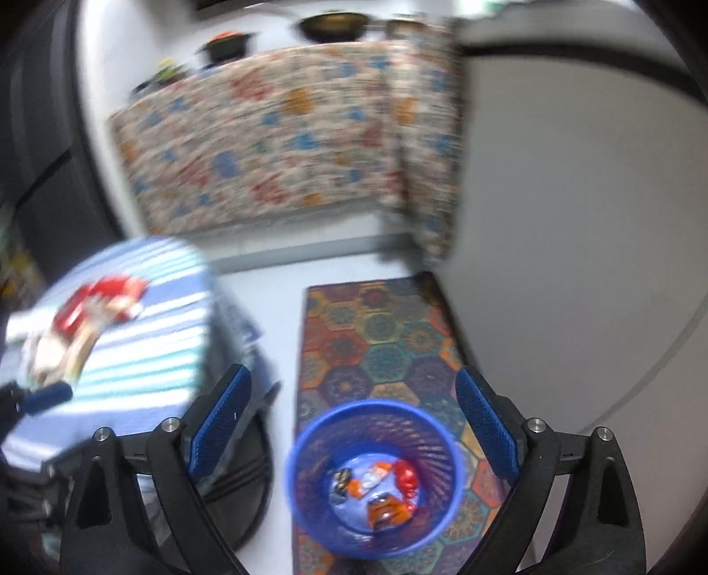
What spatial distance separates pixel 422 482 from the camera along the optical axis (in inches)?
17.75

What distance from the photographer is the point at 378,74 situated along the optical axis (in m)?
0.602

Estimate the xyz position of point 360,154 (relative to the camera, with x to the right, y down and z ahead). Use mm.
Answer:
(29, -435, 782)

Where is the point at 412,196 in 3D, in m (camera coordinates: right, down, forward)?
(0.176, -0.274, 0.730)

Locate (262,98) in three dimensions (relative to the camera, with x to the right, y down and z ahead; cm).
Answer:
(-25.7, -56.3, 61.2)

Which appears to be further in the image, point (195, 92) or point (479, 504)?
point (195, 92)

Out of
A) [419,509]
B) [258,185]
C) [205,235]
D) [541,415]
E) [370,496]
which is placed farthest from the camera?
[205,235]

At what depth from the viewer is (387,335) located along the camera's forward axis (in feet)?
2.648

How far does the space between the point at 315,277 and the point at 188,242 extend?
1.751ft

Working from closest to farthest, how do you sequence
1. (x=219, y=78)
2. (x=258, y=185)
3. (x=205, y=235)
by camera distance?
1. (x=219, y=78)
2. (x=258, y=185)
3. (x=205, y=235)

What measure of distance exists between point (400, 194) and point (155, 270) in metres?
0.706

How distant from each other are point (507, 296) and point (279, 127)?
74.9 cm

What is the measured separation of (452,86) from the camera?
15.90 inches

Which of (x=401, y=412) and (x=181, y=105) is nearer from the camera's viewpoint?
(x=401, y=412)

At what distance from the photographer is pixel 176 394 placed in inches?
8.03

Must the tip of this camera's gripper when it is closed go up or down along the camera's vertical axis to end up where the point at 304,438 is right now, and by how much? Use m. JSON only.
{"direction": "down", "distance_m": 0.177}

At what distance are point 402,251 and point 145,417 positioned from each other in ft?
3.486

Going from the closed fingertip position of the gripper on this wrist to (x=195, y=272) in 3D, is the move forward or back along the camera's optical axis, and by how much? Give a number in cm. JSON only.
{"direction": "forward", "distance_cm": 21.5}

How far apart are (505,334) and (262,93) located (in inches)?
34.31

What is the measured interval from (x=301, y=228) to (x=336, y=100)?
481 millimetres

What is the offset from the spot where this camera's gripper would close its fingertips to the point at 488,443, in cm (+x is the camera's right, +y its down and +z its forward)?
(4.5, 1.5, -5.6)

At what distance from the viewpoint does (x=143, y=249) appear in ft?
1.387

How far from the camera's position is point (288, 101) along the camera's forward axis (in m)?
0.632

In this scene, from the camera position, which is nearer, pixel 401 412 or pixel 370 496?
pixel 401 412

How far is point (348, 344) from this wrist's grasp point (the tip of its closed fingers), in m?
0.673

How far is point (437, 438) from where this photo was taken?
37.4 centimetres

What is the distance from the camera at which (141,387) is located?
8.10 inches
